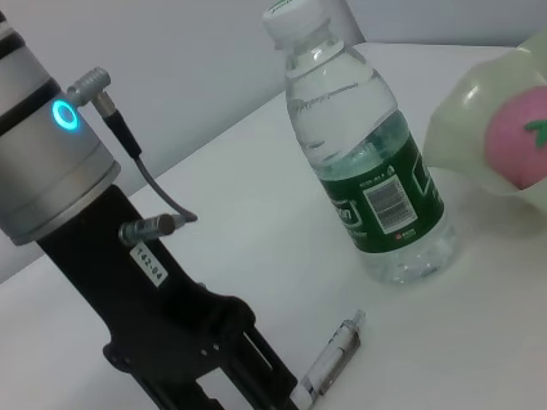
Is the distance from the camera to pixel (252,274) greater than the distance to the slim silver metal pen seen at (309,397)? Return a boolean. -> true
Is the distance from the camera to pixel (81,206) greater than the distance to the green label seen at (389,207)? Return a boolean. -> false
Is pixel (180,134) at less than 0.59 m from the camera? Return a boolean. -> false
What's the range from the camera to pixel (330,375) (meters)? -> 0.420 m.
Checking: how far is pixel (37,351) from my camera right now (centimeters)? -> Roughly 63.3 cm.
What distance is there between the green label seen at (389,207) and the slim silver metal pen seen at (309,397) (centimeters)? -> It comes to 11.2 cm.
